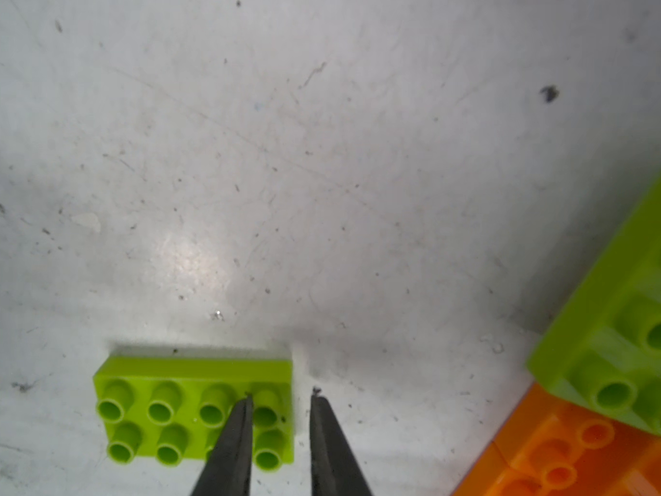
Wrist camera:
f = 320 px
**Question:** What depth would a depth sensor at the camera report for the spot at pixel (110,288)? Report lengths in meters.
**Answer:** 0.094

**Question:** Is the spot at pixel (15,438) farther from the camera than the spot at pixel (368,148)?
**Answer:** yes

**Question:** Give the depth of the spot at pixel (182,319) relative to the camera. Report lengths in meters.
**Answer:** 0.099

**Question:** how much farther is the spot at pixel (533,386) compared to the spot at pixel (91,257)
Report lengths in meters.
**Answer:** 0.023

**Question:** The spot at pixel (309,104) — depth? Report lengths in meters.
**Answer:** 0.082

